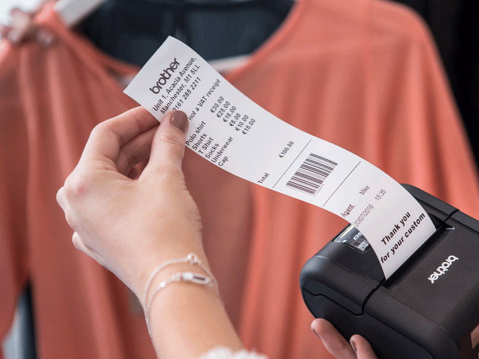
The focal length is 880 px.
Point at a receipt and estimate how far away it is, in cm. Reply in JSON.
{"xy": [280, 151], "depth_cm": 54.1}
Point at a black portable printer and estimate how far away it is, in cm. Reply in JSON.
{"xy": [425, 295], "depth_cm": 53.9}
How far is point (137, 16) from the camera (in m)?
0.737
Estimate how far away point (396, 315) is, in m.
0.528
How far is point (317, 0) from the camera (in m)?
0.748
